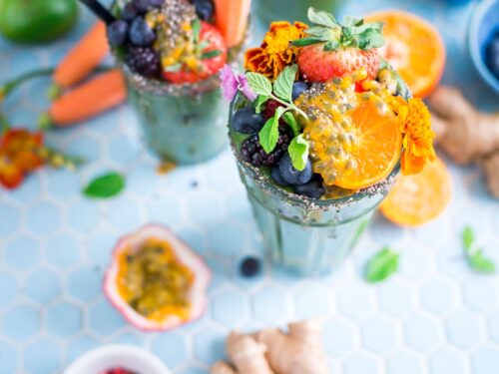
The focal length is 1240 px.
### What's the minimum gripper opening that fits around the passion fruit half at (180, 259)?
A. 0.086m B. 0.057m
B

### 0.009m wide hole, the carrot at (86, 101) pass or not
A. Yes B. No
B

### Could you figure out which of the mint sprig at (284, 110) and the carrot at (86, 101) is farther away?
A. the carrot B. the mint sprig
A

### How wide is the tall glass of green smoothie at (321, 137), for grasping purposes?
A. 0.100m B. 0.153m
A

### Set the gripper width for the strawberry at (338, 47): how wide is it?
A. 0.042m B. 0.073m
A

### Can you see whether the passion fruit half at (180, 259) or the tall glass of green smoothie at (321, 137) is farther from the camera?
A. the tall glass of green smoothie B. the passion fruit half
B

